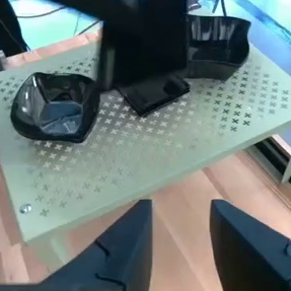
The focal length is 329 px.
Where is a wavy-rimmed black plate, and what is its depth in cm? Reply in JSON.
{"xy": [57, 105], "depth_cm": 32.7}
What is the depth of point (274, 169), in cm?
47.2
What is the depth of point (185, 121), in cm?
33.4
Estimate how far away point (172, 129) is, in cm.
32.7
